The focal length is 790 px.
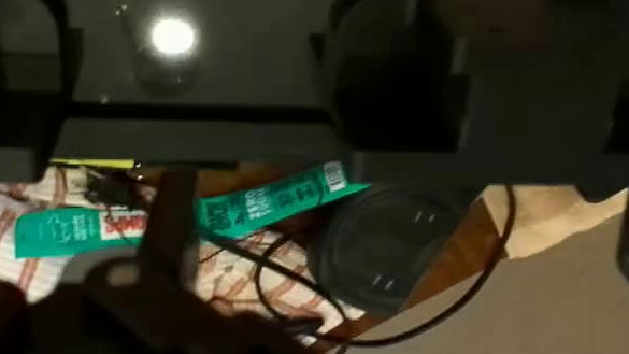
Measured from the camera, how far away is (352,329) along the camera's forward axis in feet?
2.176

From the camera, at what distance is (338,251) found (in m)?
0.568

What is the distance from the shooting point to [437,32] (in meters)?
0.216

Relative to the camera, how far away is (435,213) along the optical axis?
0.565 meters

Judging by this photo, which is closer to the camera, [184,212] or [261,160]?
[184,212]

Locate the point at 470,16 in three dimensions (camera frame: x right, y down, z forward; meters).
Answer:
(0.042, -0.044, 0.216)

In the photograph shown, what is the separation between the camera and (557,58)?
208 millimetres

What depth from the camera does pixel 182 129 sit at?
245mm

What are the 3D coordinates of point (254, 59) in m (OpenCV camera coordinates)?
(-0.019, -0.037, 0.243)

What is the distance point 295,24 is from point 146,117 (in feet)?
0.179

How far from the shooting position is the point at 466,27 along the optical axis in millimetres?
209

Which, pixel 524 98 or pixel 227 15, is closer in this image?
pixel 524 98

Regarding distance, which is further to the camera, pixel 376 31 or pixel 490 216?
pixel 490 216

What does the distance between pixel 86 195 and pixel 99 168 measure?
21 mm

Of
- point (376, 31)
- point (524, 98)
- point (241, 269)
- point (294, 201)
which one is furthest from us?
point (241, 269)

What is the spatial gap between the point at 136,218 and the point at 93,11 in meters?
0.330

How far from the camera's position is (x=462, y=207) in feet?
1.862

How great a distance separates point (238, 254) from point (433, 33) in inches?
14.92

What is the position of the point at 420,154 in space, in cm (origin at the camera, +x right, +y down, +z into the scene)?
(2.9, -0.6, 21.6)

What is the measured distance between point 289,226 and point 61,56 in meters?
0.372

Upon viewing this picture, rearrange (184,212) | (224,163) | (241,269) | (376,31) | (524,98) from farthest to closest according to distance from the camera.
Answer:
(241,269), (224,163), (376,31), (524,98), (184,212)

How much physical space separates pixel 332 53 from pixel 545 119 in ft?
0.207

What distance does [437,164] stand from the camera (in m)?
0.219
